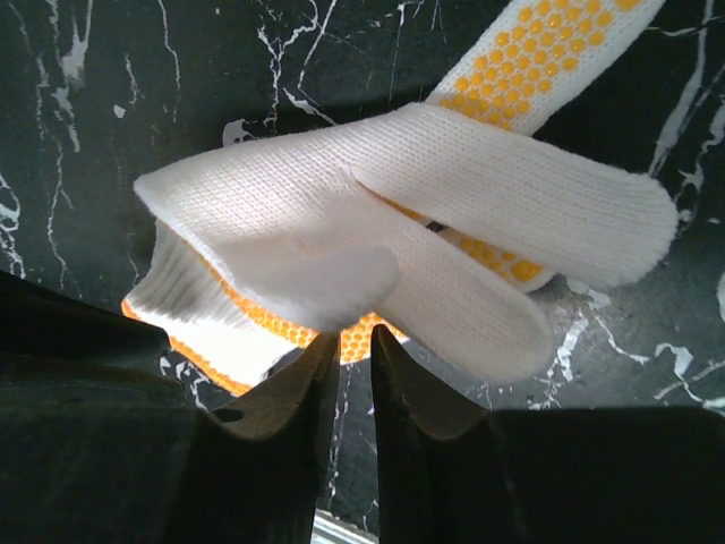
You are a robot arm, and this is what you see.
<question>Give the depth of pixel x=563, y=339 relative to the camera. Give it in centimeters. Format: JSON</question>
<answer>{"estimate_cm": 15.0}</answer>
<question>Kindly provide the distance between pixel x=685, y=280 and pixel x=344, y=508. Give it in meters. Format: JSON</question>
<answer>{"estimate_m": 0.194}</answer>
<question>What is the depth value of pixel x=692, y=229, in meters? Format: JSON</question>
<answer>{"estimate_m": 0.123}</answer>
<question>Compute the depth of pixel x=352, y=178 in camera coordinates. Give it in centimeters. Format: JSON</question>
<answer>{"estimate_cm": 13.0}</answer>
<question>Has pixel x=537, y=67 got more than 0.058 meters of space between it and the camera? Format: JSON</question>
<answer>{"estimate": true}</answer>
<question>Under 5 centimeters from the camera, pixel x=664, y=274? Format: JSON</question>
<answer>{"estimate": false}</answer>
